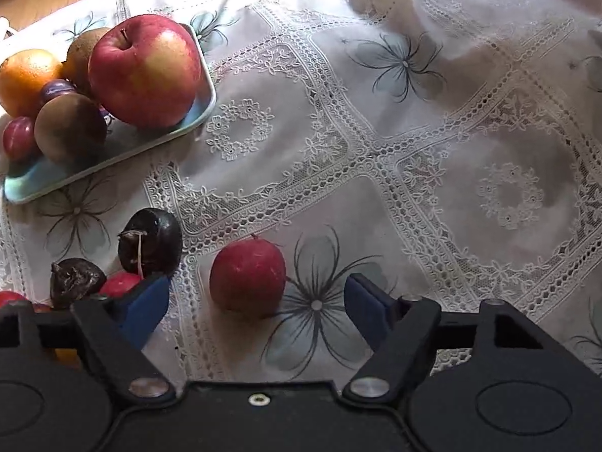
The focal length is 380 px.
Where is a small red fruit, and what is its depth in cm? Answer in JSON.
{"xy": [249, 277], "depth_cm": 17.9}
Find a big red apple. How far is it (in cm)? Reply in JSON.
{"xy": [146, 70], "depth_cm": 20.8}
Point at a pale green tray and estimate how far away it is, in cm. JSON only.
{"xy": [49, 178], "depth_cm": 26.1}
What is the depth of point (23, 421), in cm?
4.1
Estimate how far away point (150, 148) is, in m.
0.255
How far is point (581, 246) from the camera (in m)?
0.156
